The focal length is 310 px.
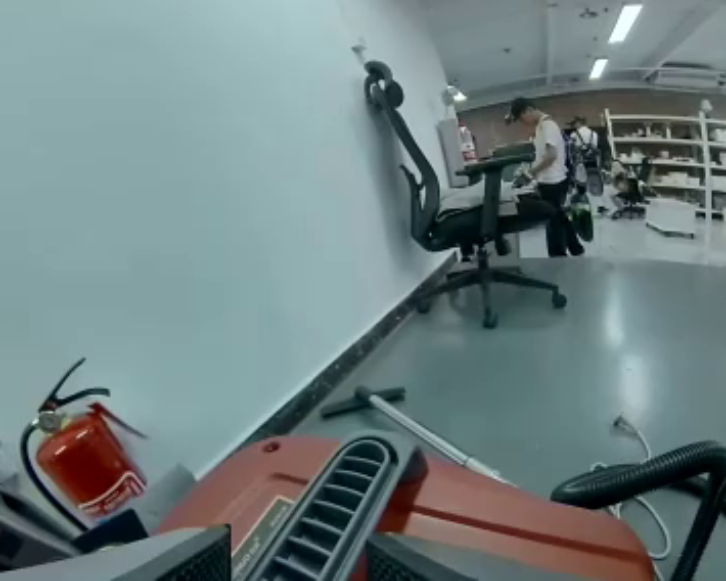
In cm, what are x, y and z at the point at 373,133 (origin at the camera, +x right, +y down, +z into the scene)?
(6.2, -70.6, 141.7)

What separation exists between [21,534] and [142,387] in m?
0.467

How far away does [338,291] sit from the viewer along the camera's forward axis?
109.7 cm

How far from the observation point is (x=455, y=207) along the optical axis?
1.277m

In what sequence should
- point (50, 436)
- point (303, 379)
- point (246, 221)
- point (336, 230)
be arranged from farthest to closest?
1. point (336, 230)
2. point (303, 379)
3. point (246, 221)
4. point (50, 436)

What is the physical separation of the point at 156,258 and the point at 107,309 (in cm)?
14.9

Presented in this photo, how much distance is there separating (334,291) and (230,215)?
455 mm

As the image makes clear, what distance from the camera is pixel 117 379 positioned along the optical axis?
451mm

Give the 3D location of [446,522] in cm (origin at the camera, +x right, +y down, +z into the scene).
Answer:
(4.4, 10.2, 11.6)

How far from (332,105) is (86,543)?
1383 millimetres

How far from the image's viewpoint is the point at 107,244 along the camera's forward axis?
474 mm

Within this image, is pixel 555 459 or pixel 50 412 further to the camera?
pixel 555 459

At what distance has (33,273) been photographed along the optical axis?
13.88 inches

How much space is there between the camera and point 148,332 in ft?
1.715

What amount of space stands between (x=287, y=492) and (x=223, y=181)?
76.6 cm

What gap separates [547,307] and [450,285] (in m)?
0.453

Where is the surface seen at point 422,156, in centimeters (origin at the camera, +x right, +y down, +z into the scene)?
(24.2, -53.4, 127.0)

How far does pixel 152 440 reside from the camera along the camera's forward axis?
0.483 meters

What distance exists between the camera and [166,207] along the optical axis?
591 mm

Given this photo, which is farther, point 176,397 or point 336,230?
point 336,230

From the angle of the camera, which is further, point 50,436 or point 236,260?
point 236,260

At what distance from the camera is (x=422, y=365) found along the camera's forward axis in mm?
1090

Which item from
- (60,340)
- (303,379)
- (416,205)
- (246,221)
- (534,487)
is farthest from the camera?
(416,205)
